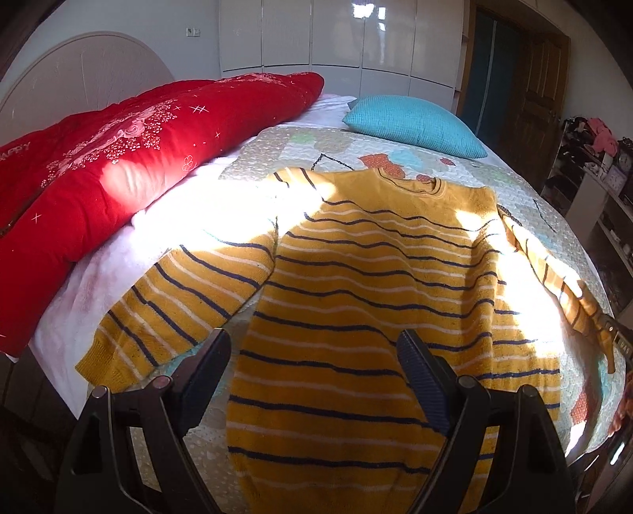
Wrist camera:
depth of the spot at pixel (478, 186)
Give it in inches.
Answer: 18 in
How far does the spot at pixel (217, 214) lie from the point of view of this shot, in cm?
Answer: 34 cm
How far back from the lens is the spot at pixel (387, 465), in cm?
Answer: 13 cm
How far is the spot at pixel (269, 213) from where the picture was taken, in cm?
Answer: 33 cm
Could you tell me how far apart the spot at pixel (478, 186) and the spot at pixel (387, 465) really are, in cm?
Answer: 57 cm
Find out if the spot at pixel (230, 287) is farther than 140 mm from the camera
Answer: Yes
